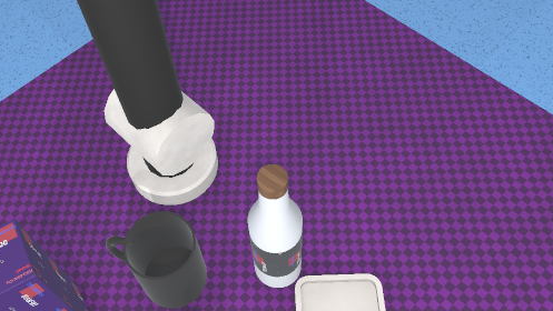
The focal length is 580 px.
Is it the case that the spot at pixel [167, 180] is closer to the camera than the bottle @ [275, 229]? no
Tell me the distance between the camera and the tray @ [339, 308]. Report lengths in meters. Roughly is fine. 0.72
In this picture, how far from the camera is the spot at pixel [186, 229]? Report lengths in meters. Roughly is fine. 0.70
